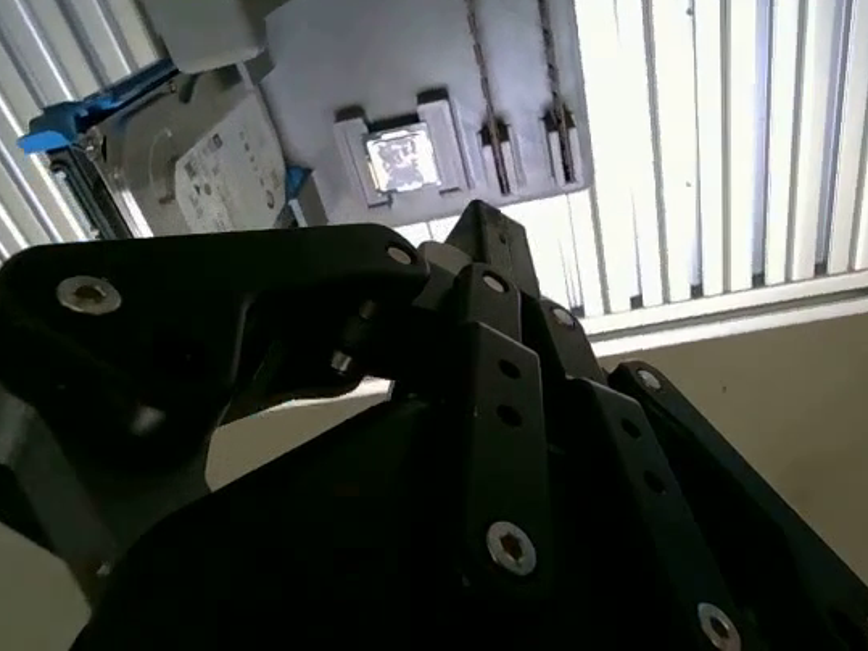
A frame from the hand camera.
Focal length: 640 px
**Question:** What distance is the square silver processor chip from the camera at in centimetres?
**Answer:** 35.3

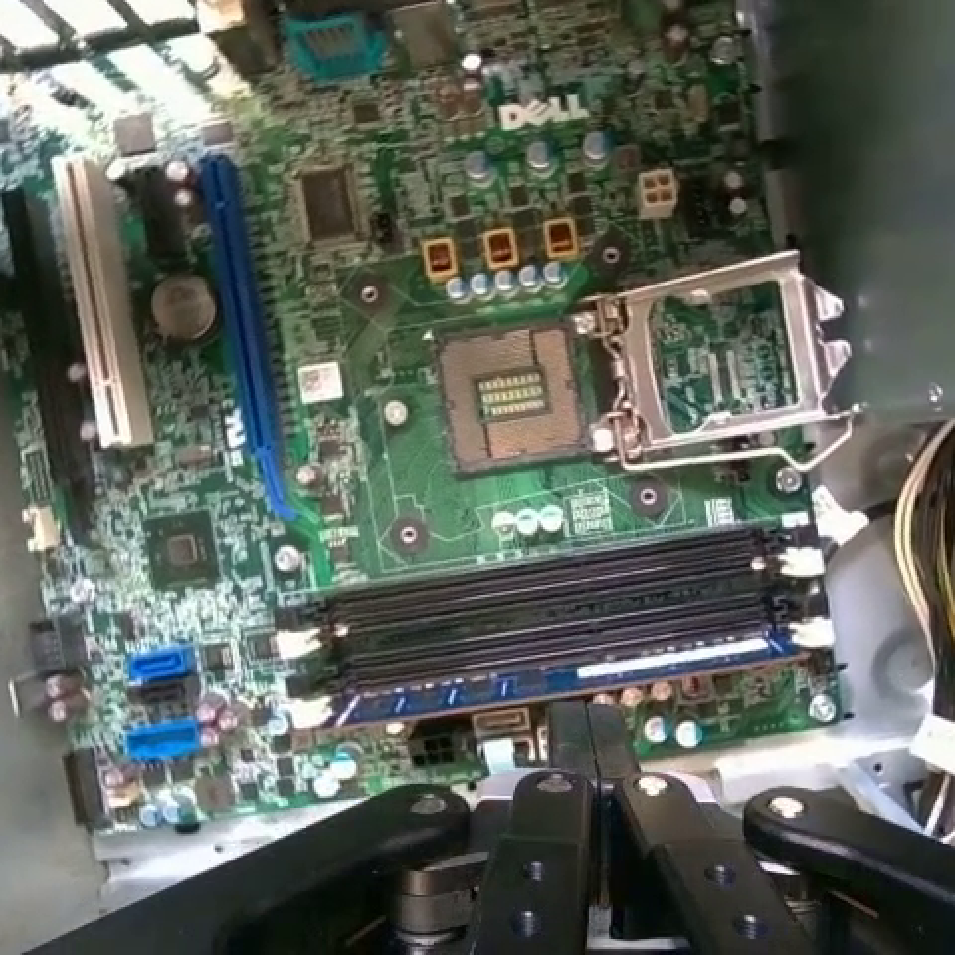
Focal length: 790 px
**Question:** What distance is the motherboard from the camera at in centimetres?
**Answer:** 24.4

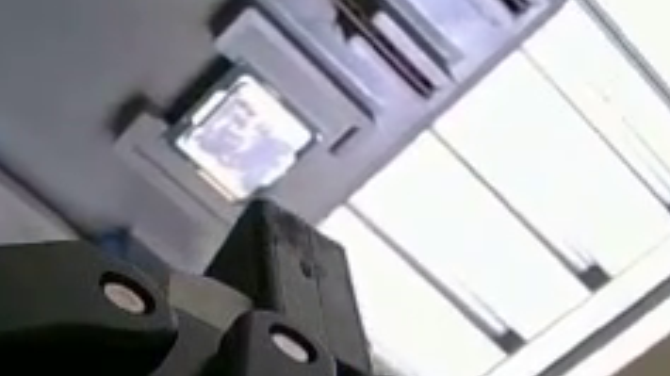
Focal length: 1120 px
**Question:** What distance is the square silver processor chip from the camera at in centimetres?
**Answer:** 35.5

